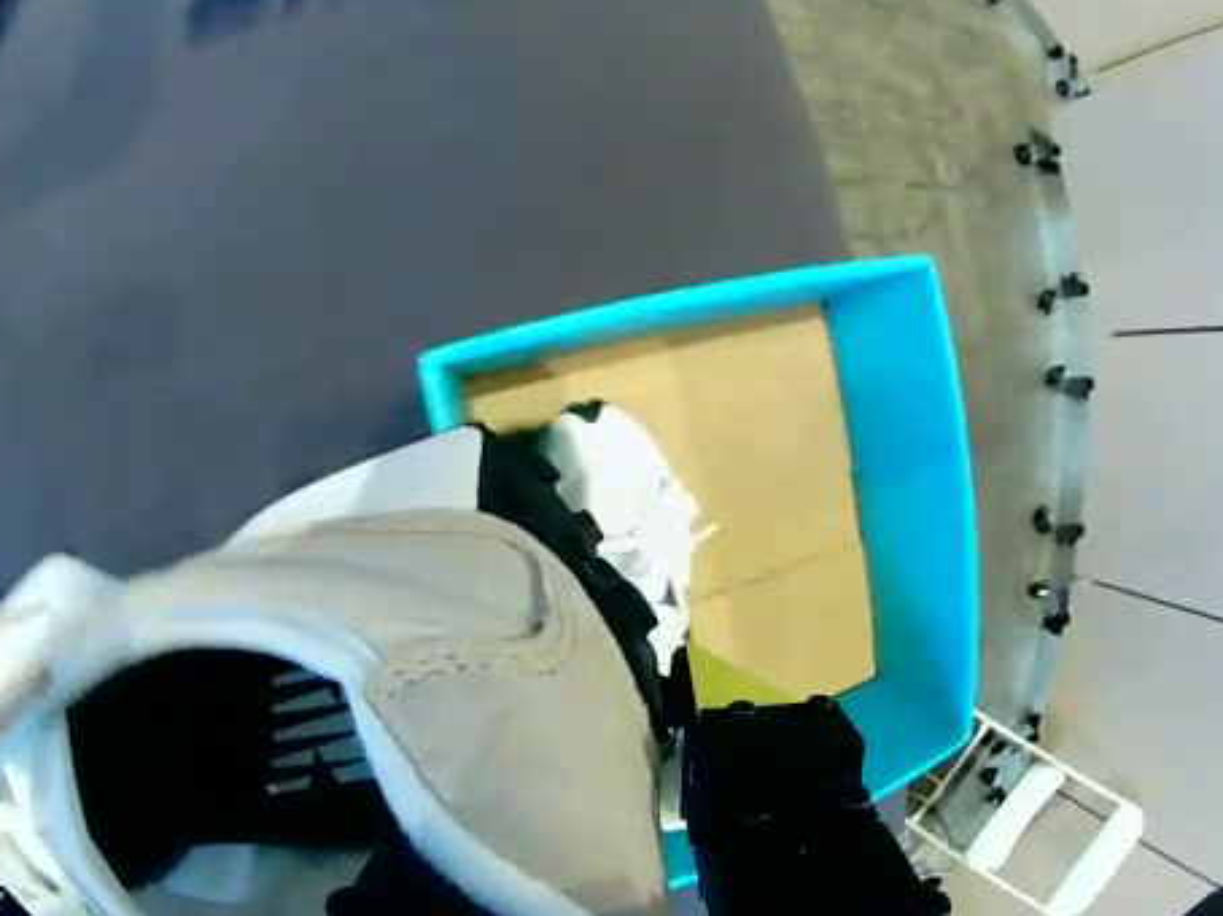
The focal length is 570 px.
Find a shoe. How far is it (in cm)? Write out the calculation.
Location: (618, 478)
Edge pixels: (575, 407), (688, 603)
Apparent size = √((688 − 575)² + (603 − 407)²) = 226 px
Physical size ≈ 13.8 cm
Distance from the camera = focal length × physical size ÷ apparent size = 570 × 13.8 ÷ 226 = 34.8 cm
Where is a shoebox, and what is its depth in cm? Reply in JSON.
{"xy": [798, 394], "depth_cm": 43.8}
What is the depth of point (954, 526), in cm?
34.4
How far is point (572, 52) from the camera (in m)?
0.382
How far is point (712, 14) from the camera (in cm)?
40.7
